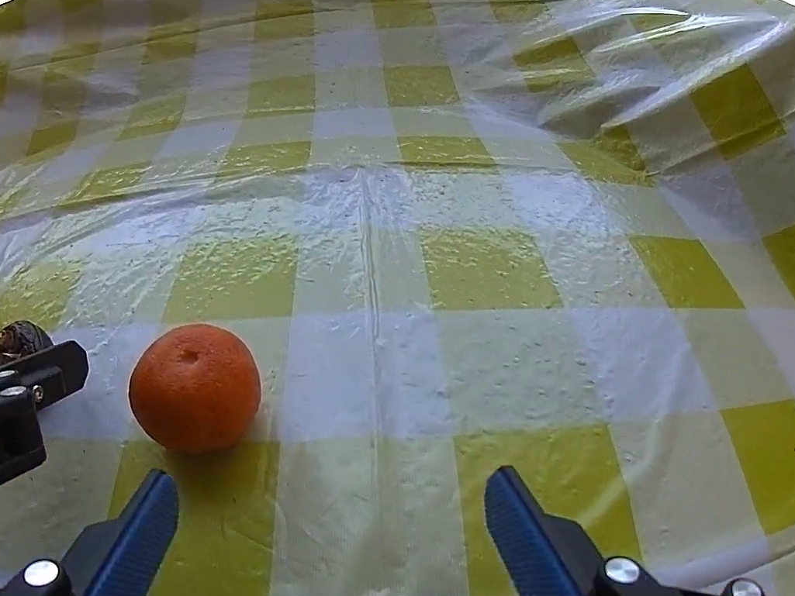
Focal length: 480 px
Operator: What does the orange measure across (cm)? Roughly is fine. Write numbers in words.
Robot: four centimetres
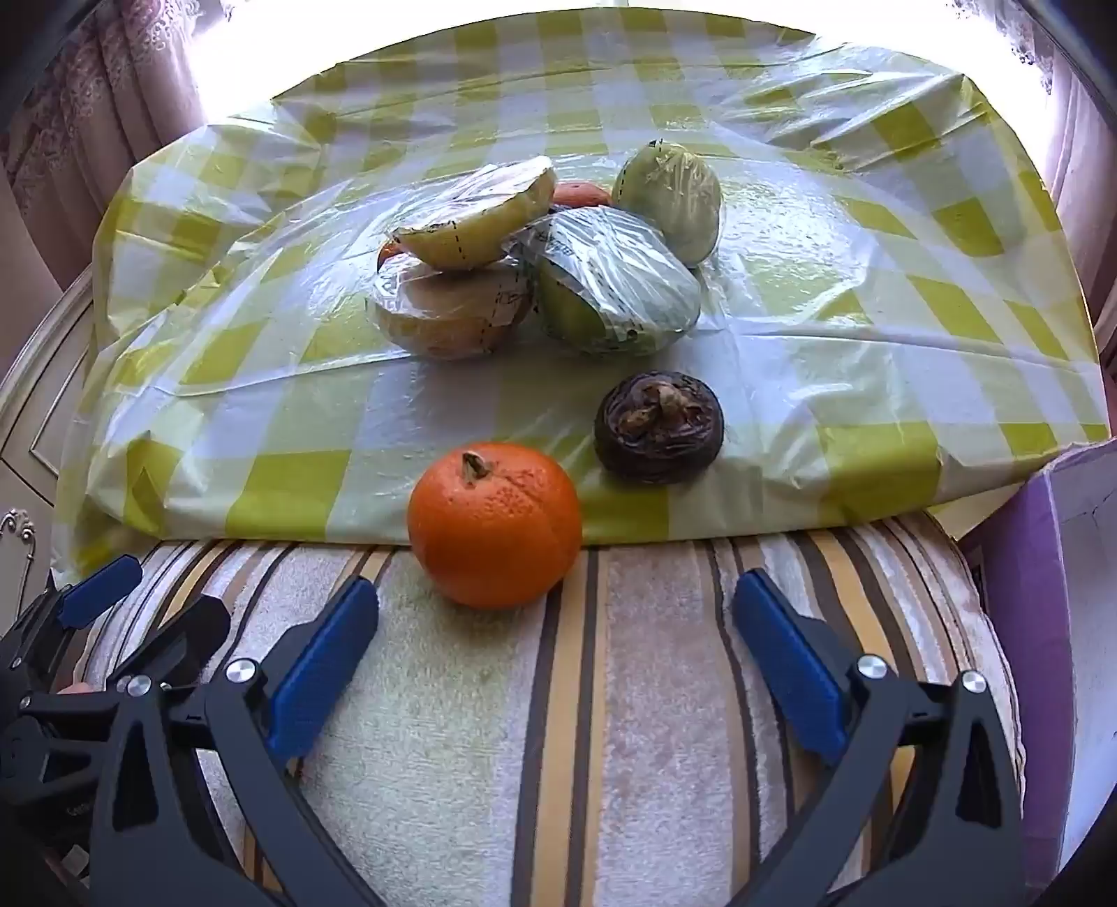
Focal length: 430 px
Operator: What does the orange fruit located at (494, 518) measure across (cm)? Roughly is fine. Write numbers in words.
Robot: four centimetres
